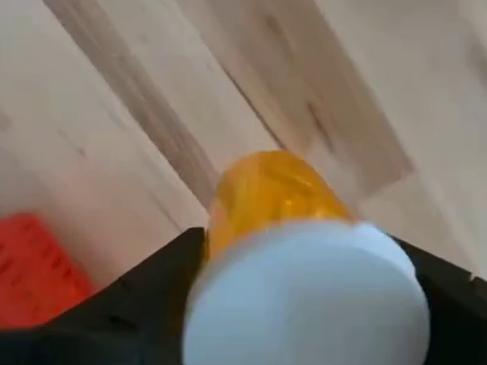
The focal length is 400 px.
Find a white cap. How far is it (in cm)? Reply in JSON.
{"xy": [309, 313], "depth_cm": 6.8}
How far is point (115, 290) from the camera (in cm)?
7.0
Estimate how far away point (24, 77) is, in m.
0.17
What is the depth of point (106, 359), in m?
0.05
